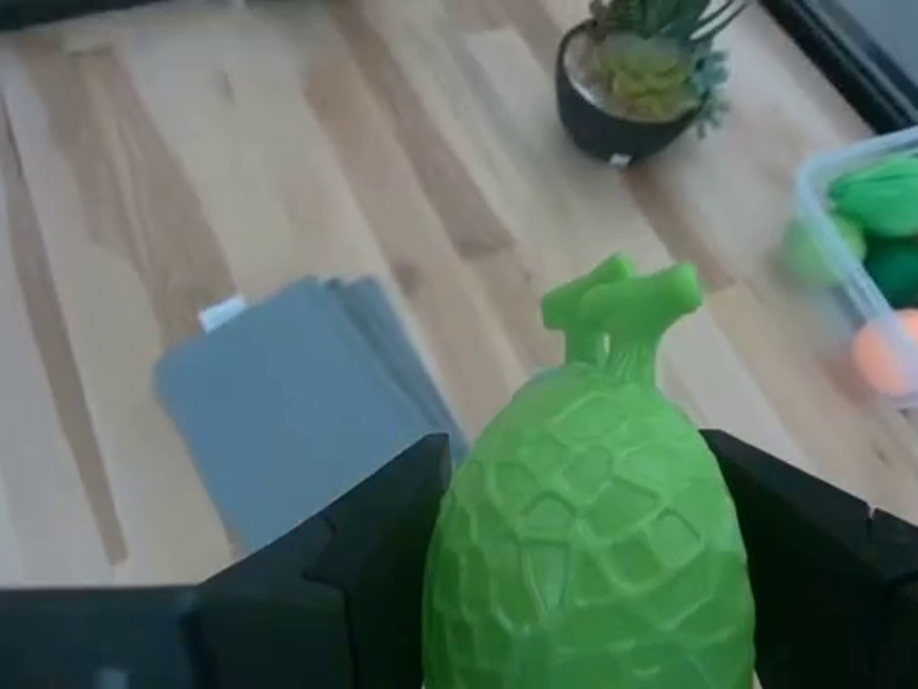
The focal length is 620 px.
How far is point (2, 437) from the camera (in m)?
0.315
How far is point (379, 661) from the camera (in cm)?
7.0
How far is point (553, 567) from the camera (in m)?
0.070
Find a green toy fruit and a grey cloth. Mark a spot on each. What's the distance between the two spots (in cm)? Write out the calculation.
Green toy fruit: pixel (888, 198), depth ≈ 37.3 cm
Grey cloth: pixel (297, 391), depth ≈ 32.6 cm
Difference in the image plane ≈ 35.9 cm
Depth difference = 37.3 - 32.6 = 4.7 cm
Total distance = √(difference in the image plane² + depth difference²) = √(35.9² + 4.7²) = 36.2 cm
